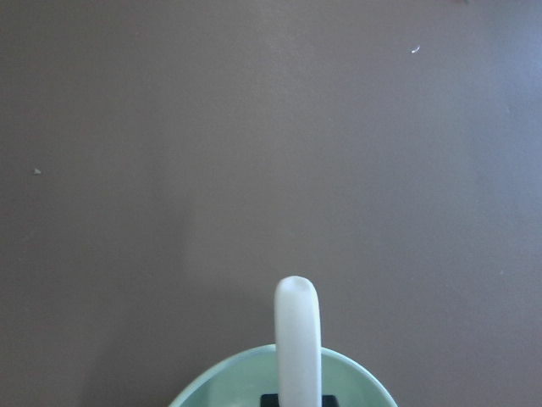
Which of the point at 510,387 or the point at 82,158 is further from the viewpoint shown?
the point at 510,387

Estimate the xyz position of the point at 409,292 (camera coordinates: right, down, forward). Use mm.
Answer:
(97, 62, 276)

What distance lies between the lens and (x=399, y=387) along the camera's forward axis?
0.860 ft

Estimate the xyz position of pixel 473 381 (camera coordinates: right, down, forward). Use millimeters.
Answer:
(143, 125, 277)

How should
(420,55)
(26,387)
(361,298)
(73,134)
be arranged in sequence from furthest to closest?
1. (420,55)
2. (361,298)
3. (73,134)
4. (26,387)

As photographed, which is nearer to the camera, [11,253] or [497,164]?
[11,253]

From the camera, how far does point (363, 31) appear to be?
11.94 inches

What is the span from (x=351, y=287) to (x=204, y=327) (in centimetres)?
10.0

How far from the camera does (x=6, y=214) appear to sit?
0.220 meters

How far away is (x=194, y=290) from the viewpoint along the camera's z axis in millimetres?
239

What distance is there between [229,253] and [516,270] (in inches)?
8.81

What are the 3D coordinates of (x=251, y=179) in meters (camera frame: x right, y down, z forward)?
(-0.013, -0.017, 0.260)

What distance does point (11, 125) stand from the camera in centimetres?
22.8

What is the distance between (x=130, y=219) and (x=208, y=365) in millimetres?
99

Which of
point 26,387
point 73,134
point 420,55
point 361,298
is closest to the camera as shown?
point 26,387

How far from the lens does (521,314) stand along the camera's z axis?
0.975 feet

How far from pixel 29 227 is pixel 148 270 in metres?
0.070

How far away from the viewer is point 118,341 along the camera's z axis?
0.224 meters

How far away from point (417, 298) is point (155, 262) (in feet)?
0.592

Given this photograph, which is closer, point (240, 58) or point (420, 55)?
point (240, 58)

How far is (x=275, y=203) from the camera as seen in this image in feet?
0.859

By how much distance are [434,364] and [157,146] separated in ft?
0.780

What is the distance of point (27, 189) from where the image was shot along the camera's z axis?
225 millimetres
